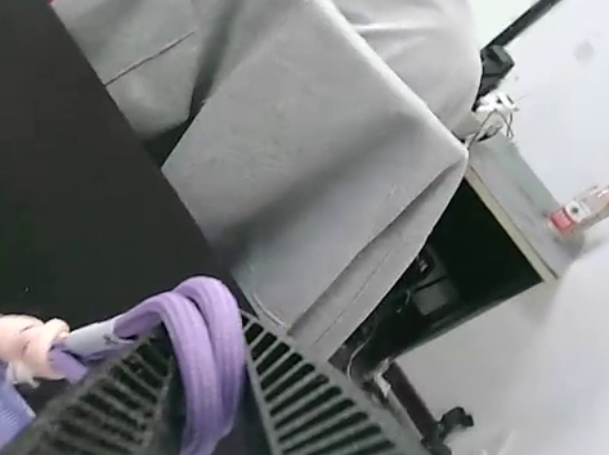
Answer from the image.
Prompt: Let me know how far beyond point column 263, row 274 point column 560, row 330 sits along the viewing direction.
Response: Point column 560, row 330 is farther by 0.999 m.

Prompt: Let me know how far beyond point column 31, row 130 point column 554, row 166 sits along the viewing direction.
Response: Point column 554, row 166 is farther by 1.487 m.

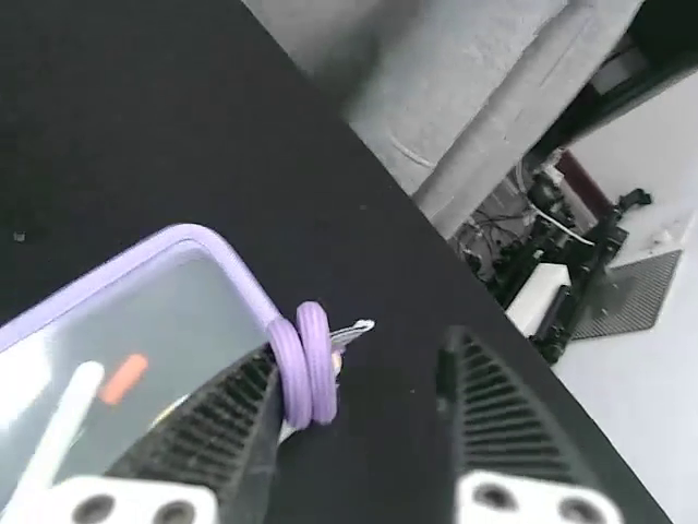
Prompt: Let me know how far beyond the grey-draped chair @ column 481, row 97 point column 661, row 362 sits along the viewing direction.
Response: Point column 661, row 362 is farther by 0.468 m.

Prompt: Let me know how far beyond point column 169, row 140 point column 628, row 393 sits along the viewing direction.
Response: Point column 628, row 393 is farther by 0.611 m.

